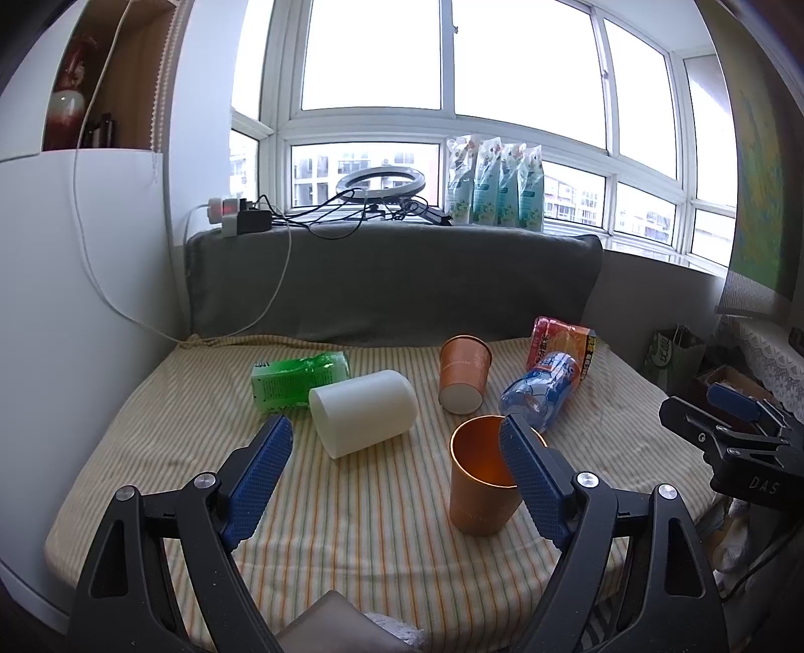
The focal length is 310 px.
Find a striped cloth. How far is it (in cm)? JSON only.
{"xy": [350, 518], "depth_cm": 22.7}
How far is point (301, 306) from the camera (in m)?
0.53
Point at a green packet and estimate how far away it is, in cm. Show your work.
Location: (296, 374)
Edge pixels: (296, 358), (305, 408)
Apparent size = √((305 - 296)² + (408 - 358)²) = 51 px
Physical size ≈ 5.9 cm
Distance from the camera = focal length × physical size / apparent size = 310 × 5.9 / 51 = 35.9 cm
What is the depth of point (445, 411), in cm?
37.0
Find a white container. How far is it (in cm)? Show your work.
Location: (364, 411)
Edge pixels: (356, 377), (374, 444)
Apparent size = √((374 - 356)² + (444 - 377)²) = 69 px
Physical size ≈ 6.8 cm
Distance from the camera = focal length × physical size / apparent size = 310 × 6.8 / 69 = 30.6 cm
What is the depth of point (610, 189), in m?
1.17
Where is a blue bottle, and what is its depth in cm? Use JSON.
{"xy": [541, 390], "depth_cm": 29.7}
